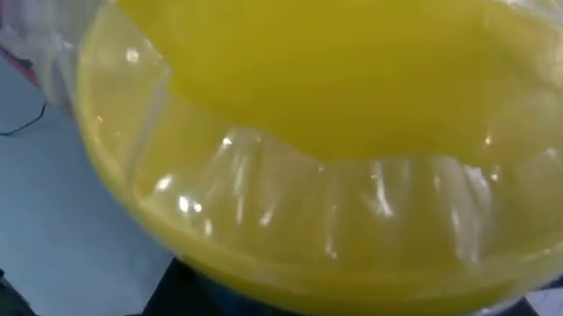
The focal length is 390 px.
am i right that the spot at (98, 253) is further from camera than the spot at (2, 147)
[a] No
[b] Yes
a
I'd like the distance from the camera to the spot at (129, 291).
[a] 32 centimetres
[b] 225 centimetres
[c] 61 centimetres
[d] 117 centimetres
d
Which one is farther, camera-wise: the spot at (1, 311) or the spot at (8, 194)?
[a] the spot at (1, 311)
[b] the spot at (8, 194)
b
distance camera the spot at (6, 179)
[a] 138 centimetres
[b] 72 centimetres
a
